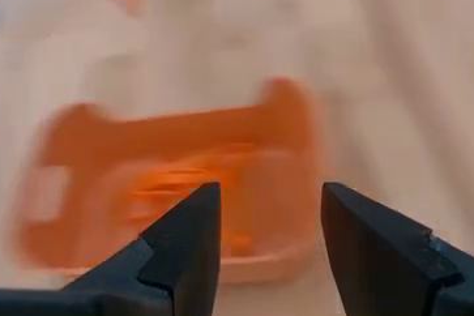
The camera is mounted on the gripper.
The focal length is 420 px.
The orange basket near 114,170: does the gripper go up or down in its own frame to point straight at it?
down
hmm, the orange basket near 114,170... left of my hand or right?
left
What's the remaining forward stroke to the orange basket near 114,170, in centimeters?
15.3
